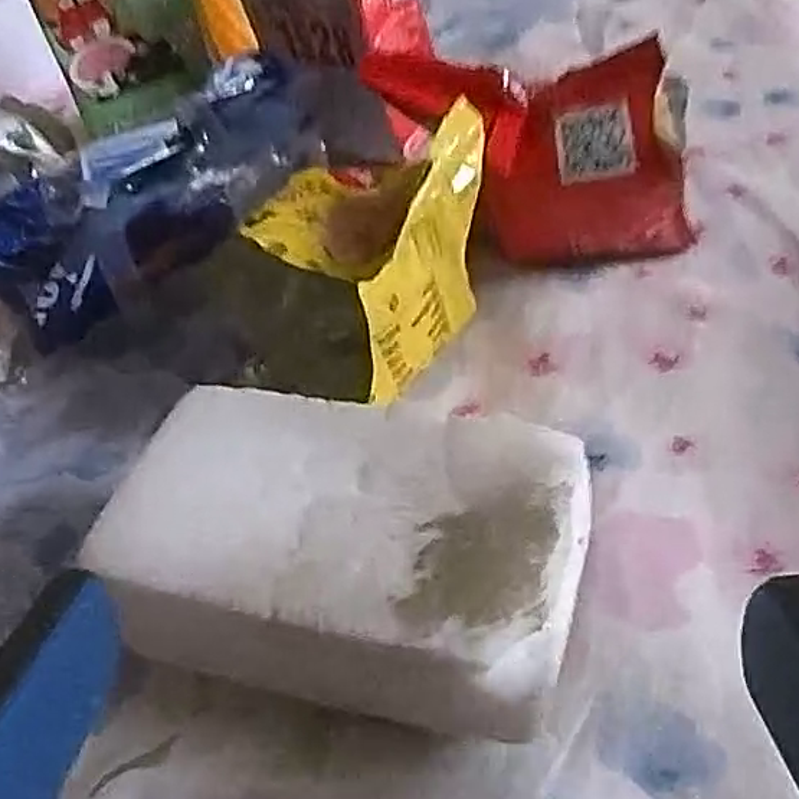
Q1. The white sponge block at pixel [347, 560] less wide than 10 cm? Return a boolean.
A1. true

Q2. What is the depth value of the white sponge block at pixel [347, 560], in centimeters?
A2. approx. 13.2 cm

